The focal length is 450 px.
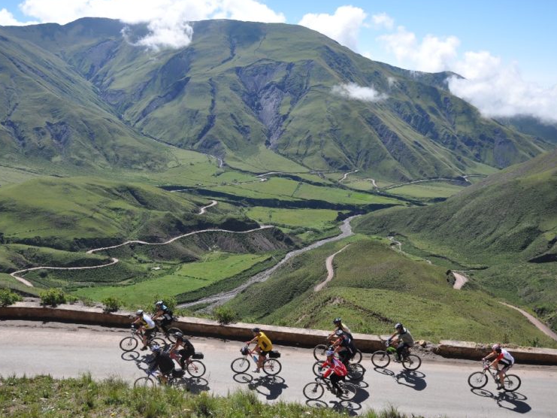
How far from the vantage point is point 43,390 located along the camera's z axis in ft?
76.3

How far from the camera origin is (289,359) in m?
29.2

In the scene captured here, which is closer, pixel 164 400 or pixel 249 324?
pixel 164 400

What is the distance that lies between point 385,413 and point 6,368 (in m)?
21.8

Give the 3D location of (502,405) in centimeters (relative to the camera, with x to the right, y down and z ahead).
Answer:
(1223, 1076, 2495)

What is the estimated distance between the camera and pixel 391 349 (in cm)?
2855

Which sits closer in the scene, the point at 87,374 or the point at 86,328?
the point at 87,374

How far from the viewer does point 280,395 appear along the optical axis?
24793mm

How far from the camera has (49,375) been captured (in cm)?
2509

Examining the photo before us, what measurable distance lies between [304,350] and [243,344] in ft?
13.6

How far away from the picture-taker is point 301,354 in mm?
30112

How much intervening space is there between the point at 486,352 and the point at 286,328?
532 inches

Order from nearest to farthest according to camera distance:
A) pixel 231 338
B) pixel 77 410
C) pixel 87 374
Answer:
pixel 77 410 → pixel 87 374 → pixel 231 338

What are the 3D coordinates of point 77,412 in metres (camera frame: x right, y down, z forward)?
(-9.40, 9.51, 21.20)

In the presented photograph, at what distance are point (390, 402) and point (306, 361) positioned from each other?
6146 mm

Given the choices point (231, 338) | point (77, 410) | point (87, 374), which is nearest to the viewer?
point (77, 410)

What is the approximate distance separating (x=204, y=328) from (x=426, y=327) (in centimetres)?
3252

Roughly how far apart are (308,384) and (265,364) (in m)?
3.32

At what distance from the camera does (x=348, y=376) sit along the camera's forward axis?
2697 cm

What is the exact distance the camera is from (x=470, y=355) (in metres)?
30.8

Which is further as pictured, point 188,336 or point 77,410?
point 188,336

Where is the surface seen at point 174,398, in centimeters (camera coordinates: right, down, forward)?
(-508, 931, 2227)

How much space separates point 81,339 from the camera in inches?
1203
